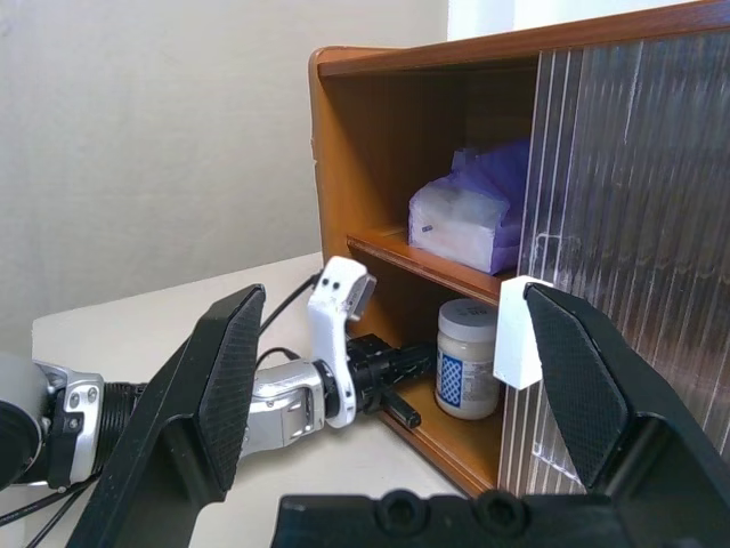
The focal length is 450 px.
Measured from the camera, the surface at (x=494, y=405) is 360 mm away.
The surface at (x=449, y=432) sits 350 mm from the camera.
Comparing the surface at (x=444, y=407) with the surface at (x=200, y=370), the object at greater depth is the surface at (x=444, y=407).
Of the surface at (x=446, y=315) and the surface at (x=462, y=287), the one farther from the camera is the surface at (x=446, y=315).
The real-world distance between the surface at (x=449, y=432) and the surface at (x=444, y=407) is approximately 22 mm.
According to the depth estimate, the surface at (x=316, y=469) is 366 mm from the camera.
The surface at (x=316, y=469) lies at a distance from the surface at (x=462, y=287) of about 202 mm.
